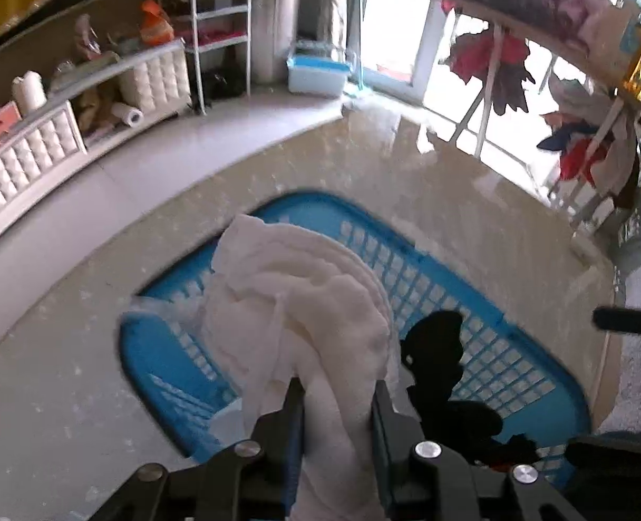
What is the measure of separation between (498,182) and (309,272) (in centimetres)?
50.3

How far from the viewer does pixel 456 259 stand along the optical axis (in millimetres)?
362

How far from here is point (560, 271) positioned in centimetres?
37.0

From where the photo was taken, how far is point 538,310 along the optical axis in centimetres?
32.4

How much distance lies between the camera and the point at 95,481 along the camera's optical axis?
18.0 cm

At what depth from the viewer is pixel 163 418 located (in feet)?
0.395

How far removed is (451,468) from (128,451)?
0.883ft

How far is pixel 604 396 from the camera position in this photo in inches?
9.79

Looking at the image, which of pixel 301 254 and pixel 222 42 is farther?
pixel 222 42

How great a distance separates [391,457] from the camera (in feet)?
0.211

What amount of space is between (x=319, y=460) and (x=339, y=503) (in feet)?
0.054

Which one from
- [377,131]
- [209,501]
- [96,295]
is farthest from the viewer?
[377,131]

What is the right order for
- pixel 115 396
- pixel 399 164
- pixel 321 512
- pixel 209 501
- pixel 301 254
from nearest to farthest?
pixel 209 501, pixel 321 512, pixel 301 254, pixel 115 396, pixel 399 164

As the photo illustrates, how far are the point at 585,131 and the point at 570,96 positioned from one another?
88 mm

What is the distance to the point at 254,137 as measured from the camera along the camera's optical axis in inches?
50.49

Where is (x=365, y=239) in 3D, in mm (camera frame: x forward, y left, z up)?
(210, -29, 14)

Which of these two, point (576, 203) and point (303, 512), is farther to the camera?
point (576, 203)

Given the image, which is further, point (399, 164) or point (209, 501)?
point (399, 164)

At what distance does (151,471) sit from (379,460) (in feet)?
0.190

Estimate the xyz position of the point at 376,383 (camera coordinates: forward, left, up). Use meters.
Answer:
(0.094, -0.017, -0.038)

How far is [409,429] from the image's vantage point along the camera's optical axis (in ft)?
0.245

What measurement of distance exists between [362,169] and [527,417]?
1.255ft

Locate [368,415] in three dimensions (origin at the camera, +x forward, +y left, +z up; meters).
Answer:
(0.086, -0.014, -0.045)
